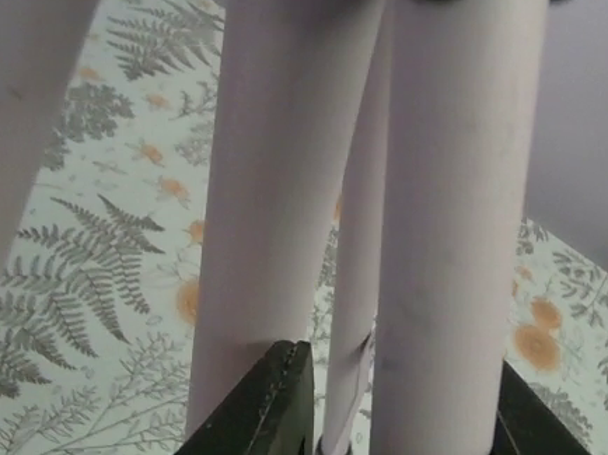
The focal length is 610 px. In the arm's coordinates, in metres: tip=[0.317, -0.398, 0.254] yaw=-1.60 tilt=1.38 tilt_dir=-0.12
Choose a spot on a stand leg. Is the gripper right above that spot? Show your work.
Stand leg: pixel (467, 39)
Where the gripper would land: below the image
Error right in the image ≈ -0.018 m
Error up in the image ≈ -0.009 m (measured in the arm's xy plane; from this camera angle, the point appears above the landing spot)
Image right, in the arm's axes = (cos(yaw), sin(yaw)) = (cos(-1.60), sin(-1.60)) = (-0.029, -1.000)
Image up, in the arm's axes = (-sin(yaw), cos(yaw)) = (1.000, -0.029)
Move = error right × image right + error up × image up = -0.018 × (-0.029, -1.000) + (-0.009) × (1.000, -0.029) = (-0.008, 0.018) m
New position = tip + move = (0.317, -0.398) + (-0.008, 0.018) = (0.309, -0.380) m
Distance to move = √((-0.008)² + 0.018²) = 0.01970 m
Lined up (within 0.02 m)? 0.01970 < 0.02, so yes
